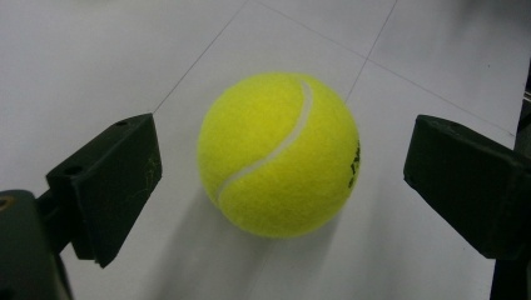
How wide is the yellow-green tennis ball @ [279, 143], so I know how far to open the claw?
59 mm, roughly.
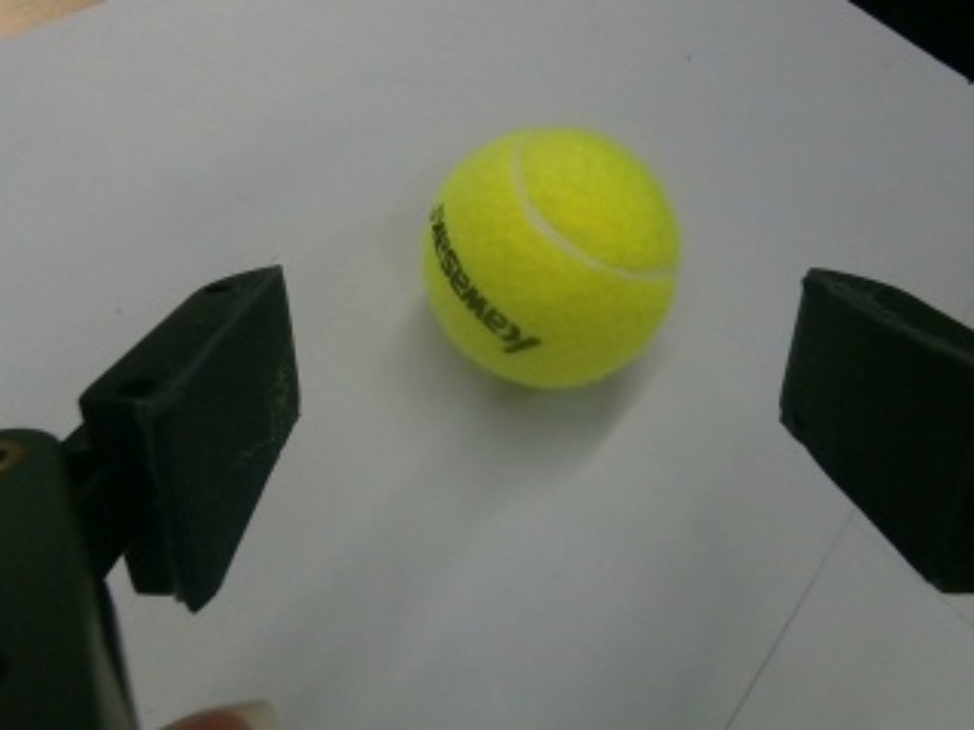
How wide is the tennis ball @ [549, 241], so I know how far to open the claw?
61 mm, roughly.
